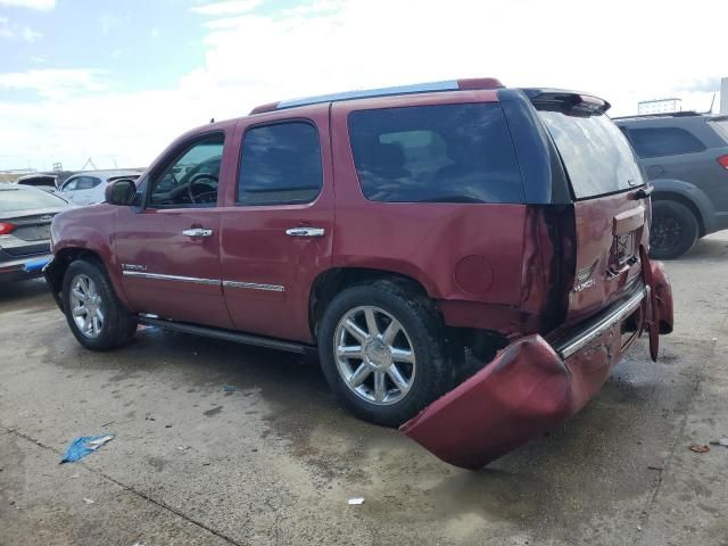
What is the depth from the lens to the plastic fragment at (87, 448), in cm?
361.7
